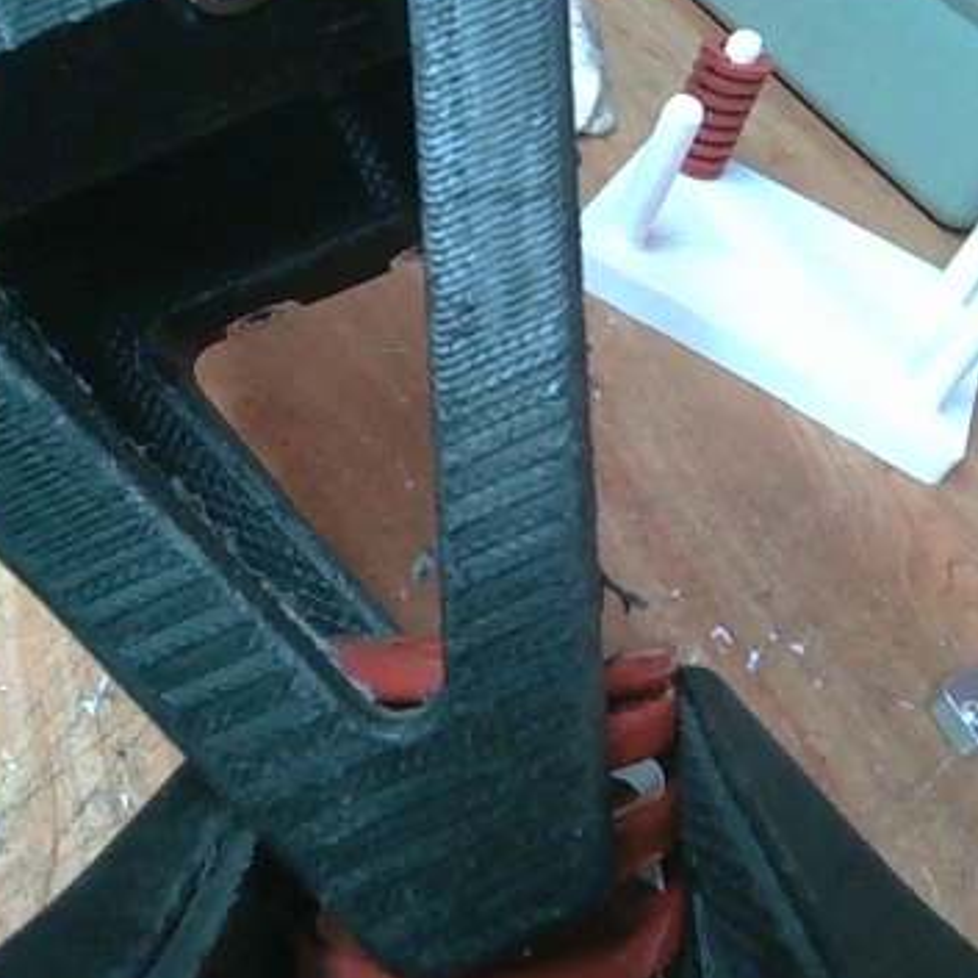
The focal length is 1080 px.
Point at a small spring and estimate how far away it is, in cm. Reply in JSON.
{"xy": [724, 101], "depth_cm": 43.0}
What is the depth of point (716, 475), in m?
0.35
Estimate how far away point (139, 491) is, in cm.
6.5
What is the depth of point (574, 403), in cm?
6.5
